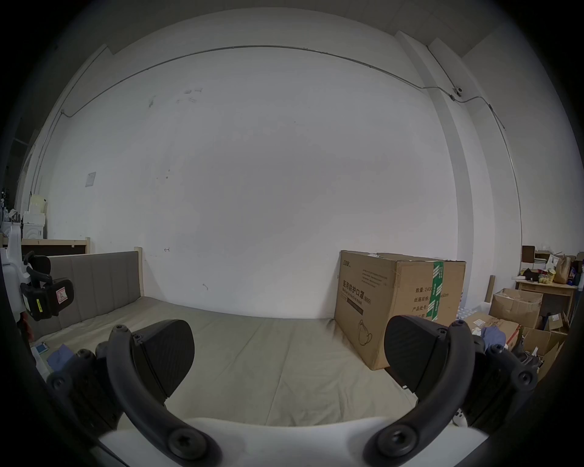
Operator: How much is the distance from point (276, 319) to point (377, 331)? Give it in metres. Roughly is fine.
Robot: Approx. 0.69 m.
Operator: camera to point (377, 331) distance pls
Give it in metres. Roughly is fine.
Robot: Approx. 0.60 m.
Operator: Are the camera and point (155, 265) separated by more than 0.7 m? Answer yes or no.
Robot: Yes.
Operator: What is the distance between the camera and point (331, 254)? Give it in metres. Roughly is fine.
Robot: Approx. 1.17 m.
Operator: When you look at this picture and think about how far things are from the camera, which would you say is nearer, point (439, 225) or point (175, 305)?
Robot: Point (175, 305).
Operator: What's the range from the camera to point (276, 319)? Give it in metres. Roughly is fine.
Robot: Approx. 1.07 m.
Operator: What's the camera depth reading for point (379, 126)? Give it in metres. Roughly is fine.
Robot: Approx. 1.22 m.
